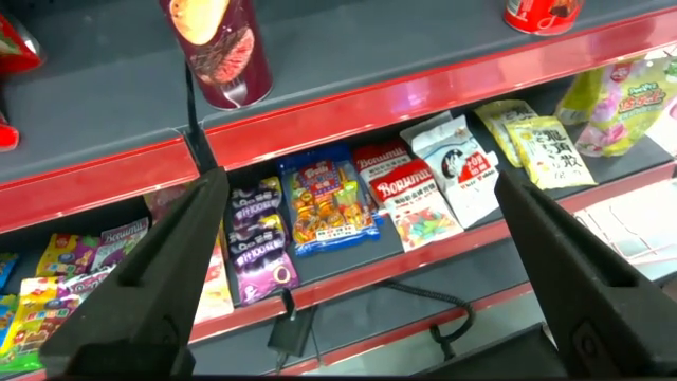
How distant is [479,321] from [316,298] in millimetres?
618

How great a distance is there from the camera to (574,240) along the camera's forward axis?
9.6 cm

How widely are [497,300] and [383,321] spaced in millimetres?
360

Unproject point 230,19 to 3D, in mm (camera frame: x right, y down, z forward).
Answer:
(-78, -127, 246)

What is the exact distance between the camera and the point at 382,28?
362mm

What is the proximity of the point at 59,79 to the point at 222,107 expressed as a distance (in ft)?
0.66

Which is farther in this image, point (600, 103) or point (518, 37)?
point (600, 103)

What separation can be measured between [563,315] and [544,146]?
0.78 meters

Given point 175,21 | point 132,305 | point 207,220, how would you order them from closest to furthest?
point 132,305 → point 207,220 → point 175,21

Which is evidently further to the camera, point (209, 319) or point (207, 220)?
point (209, 319)

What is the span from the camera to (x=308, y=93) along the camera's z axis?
306mm

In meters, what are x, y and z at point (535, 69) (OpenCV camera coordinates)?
(0.194, -0.126, 0.339)

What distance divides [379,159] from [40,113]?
56.6 cm

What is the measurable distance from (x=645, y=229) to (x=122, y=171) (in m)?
1.42

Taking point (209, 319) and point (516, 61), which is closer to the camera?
point (516, 61)

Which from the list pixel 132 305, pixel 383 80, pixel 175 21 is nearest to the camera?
pixel 132 305

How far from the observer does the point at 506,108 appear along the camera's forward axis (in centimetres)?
83.3

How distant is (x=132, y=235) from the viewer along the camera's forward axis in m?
0.71

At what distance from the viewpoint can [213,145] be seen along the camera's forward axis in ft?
0.98

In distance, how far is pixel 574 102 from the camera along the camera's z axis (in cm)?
75.6

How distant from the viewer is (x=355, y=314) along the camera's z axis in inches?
39.20

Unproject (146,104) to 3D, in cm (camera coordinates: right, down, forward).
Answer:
(-17.8, -8.6, 31.8)

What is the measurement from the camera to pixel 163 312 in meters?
0.08
